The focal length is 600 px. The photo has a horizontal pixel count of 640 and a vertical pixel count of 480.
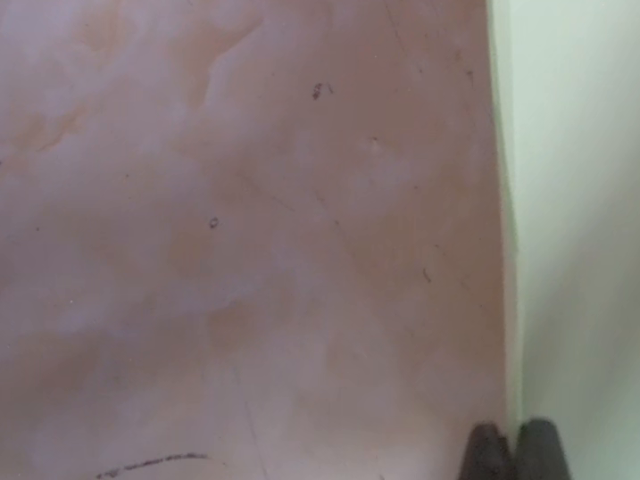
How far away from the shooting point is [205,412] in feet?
0.576

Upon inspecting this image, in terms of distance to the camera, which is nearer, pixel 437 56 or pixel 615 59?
pixel 615 59

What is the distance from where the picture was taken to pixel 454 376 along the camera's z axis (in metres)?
0.172

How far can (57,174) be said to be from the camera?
176mm

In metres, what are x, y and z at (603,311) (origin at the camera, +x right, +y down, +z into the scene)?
(0.066, 0.017, 0.136)

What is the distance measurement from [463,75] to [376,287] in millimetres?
61

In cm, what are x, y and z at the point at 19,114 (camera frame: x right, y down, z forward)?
(-7.0, -3.1, 17.6)

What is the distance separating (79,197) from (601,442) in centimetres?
13.7

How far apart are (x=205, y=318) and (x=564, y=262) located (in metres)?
0.092

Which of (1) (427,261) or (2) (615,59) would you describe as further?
(1) (427,261)

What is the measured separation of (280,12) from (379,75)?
0.031 metres

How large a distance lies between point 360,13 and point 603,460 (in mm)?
125

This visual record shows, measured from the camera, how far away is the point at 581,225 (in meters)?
0.133

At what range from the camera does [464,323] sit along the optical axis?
0.172 m

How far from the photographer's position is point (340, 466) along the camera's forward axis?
0.174 metres

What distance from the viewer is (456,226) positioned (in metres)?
0.171

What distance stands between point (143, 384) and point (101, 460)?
0.017 metres

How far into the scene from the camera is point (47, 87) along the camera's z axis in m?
0.175

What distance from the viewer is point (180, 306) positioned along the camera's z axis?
17.5 cm

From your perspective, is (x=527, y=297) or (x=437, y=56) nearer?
(x=527, y=297)

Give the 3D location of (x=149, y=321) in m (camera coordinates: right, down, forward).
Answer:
(-0.038, 0.017, 0.176)
